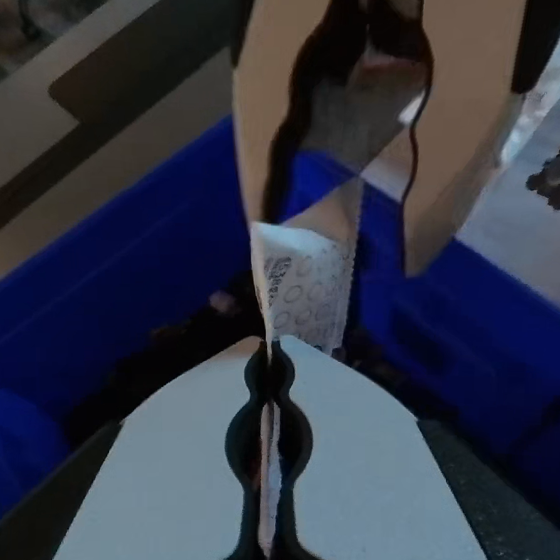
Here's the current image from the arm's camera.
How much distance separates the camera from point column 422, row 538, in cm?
6.7 centimetres
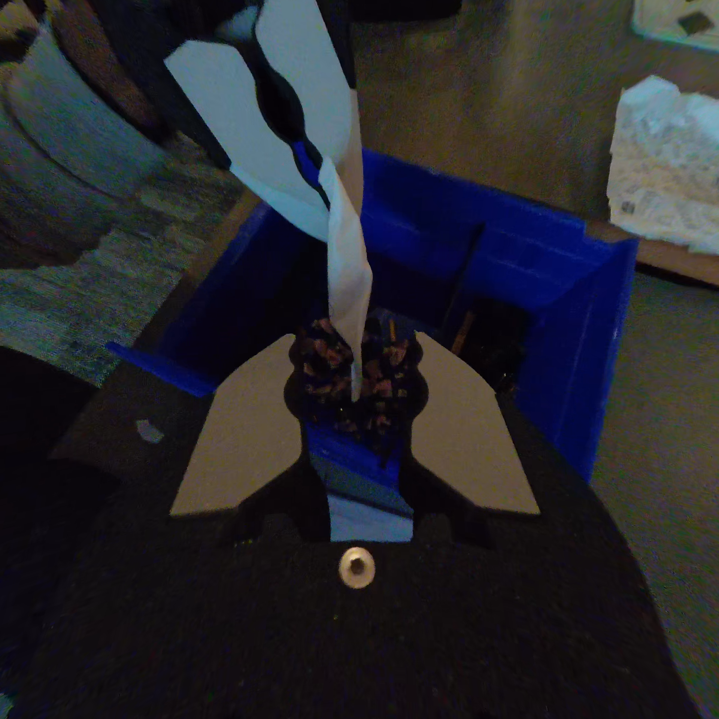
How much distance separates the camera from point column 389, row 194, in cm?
25.0 centimetres
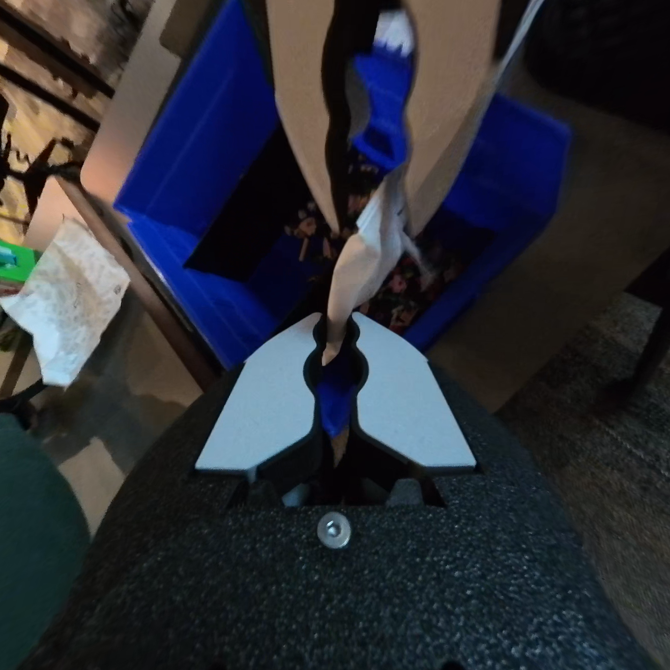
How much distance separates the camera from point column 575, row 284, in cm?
20.1 centimetres
